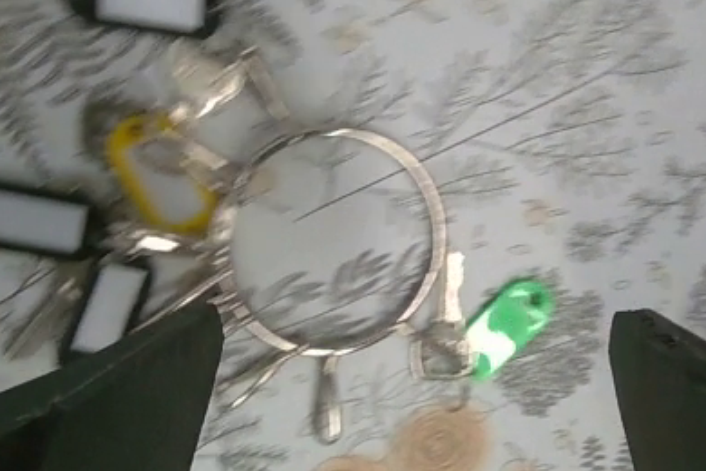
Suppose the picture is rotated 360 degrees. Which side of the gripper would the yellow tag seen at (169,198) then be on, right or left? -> left
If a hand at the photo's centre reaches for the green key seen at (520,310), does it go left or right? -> right
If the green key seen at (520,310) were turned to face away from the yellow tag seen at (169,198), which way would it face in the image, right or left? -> right
